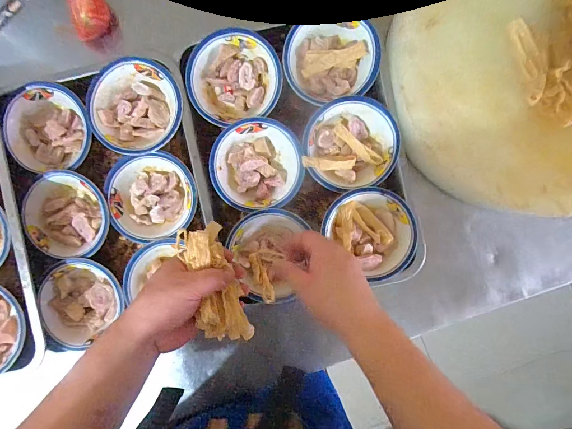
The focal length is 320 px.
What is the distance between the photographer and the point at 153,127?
1.441ft

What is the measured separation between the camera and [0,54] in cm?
45.0

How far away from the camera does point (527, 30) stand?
1.411 feet

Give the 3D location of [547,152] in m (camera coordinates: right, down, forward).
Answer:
(0.336, -0.081, 0.454)

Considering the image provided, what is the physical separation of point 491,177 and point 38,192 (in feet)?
2.04

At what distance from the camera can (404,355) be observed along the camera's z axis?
0.32 m

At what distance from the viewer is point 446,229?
0.53 metres

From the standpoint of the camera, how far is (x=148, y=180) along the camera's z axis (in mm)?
450

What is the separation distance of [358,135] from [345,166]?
4.9cm

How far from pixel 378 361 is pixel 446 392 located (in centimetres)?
5.8

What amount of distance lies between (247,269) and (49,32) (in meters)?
0.48

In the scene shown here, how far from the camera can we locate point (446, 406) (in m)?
0.30

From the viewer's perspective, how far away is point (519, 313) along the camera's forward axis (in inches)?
51.37

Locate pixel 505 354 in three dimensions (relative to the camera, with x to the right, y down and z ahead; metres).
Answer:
(0.812, 0.526, 1.292)

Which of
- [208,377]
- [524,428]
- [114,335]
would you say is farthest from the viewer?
[524,428]

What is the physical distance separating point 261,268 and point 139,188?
209 millimetres

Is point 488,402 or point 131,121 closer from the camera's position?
point 131,121

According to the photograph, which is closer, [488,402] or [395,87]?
[395,87]

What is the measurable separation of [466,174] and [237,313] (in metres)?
0.34

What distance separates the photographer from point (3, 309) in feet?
1.29

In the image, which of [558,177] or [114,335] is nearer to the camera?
[114,335]

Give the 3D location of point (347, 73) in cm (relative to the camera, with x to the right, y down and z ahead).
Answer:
(8.3, -19.7, 45.9)

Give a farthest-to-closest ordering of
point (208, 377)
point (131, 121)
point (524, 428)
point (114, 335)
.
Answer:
1. point (524, 428)
2. point (208, 377)
3. point (131, 121)
4. point (114, 335)
